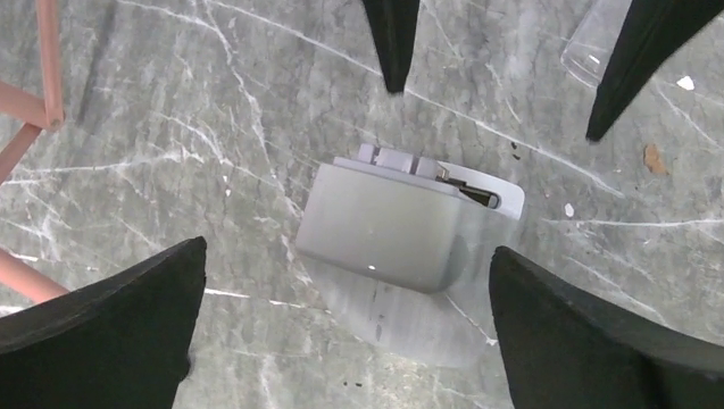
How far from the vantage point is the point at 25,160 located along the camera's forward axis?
0.390 metres

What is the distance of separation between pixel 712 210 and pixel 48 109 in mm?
426

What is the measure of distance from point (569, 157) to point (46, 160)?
388 millimetres

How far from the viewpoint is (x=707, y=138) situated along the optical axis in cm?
28.7

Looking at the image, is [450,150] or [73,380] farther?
[450,150]

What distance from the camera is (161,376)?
0.392 feet

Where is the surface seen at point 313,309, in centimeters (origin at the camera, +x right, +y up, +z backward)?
(-3.2, -6.8, -32.0)

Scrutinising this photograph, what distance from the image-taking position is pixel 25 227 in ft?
1.243

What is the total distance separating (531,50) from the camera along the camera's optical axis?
31.9 cm

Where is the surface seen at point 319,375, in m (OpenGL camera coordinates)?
(-0.027, -0.108, -0.312)

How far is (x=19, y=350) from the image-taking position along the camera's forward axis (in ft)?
0.233

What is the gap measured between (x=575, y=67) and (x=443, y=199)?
0.241 metres

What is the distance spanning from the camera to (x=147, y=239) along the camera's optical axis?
0.355 m

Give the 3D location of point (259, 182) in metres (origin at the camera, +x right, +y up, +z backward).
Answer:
(-0.071, 0.016, -0.344)

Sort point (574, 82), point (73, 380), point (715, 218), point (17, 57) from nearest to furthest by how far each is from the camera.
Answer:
1. point (73, 380)
2. point (715, 218)
3. point (574, 82)
4. point (17, 57)

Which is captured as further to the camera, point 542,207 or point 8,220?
point 8,220

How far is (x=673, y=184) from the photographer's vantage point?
0.287 m

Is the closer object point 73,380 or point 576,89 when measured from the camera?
point 73,380

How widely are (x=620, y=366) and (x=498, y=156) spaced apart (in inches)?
9.83

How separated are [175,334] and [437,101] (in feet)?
0.802

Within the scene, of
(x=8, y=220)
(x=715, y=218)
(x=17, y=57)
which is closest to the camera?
(x=715, y=218)

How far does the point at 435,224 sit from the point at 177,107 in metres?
0.307

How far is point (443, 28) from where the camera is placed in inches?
13.16
